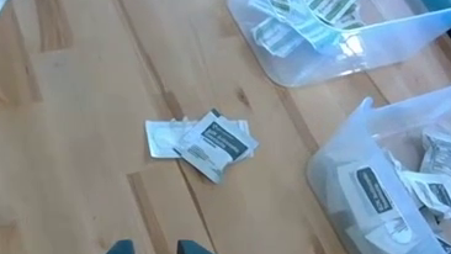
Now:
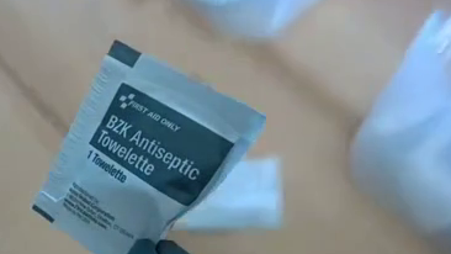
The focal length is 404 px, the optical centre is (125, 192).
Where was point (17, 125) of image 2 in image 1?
[133, 69]
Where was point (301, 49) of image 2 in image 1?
[302, 102]
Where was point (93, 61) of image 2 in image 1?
[188, 55]
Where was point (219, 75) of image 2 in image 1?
[255, 95]
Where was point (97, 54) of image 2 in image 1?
[192, 53]
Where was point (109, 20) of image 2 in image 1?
[204, 37]
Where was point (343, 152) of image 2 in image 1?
[304, 161]
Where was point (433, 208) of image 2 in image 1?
[337, 200]
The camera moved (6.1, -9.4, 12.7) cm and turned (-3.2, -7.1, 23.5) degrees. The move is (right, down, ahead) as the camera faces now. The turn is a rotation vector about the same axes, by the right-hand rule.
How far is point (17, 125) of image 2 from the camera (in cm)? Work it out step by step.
Same point in image 1: (133, 69)
Lens distortion: small
With the camera's turn undone = (133, 69) rotated by (3.2, 7.1, -23.5) degrees = (127, 41)
Disparity in x = 127 − 17 = 110 px
Pixels from centre = 127 − 125 = 2 px
Depth = (focal length × move right − pixels from centre × move ahead) ÷ disparity = (404 × 6.1 − 2 × 12.7) ÷ 110 = (2464.4 − 25.4) ÷ 110 = 2439 ÷ 110 = 22.2 cm
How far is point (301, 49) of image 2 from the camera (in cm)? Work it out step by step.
Same point in image 1: (302, 102)
Lens distortion: small
With the camera's turn undone = (302, 102) rotated by (3.2, 7.1, -23.5) degrees = (307, -7)
Disparity in y = -7 − 49 = -56 px
Pixels from centre = -7 − 192 = -199 px
Depth = (focal length × move down − pixels from centre × move ahead) ÷ disparity = (404 × (-9.4) − (-199) × 12.7) ÷ (-56) = (-3797.6 − (-2527.3)) ÷ (-56) = -1270.3 ÷ (-56) = 22.7 cm
